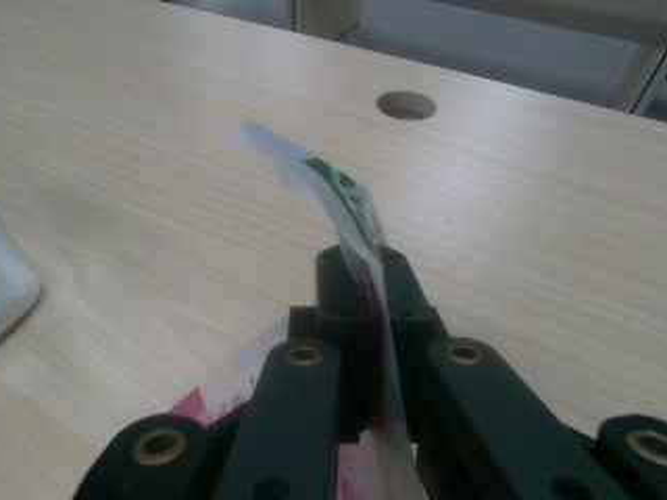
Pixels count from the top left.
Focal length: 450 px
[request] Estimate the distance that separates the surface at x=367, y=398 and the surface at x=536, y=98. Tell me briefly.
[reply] Around 39.2 centimetres.
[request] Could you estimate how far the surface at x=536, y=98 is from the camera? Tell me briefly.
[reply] Roughly 39.9 centimetres.
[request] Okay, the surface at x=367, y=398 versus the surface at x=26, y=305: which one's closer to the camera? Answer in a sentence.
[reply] Pretty sure it's the surface at x=367, y=398.
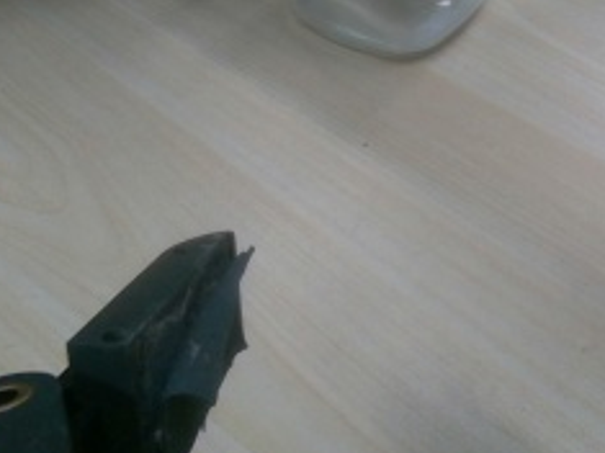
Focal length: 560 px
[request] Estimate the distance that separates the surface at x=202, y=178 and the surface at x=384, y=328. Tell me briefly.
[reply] Around 8.1 centimetres.
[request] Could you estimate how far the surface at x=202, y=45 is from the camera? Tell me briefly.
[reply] Roughly 23.4 centimetres.
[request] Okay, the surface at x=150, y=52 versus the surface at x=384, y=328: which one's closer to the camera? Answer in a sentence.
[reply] Pretty sure it's the surface at x=384, y=328.
